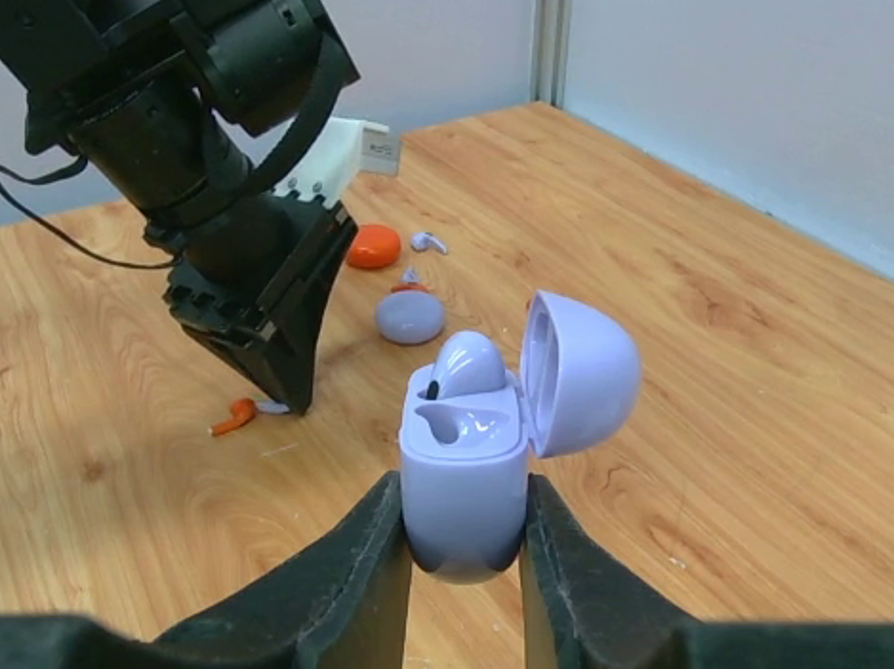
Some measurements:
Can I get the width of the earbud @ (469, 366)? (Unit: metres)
0.012 m
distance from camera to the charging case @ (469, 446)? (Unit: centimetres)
11.2 cm
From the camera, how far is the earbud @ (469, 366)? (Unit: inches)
5.2 in
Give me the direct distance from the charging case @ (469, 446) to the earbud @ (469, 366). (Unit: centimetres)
2.3 cm
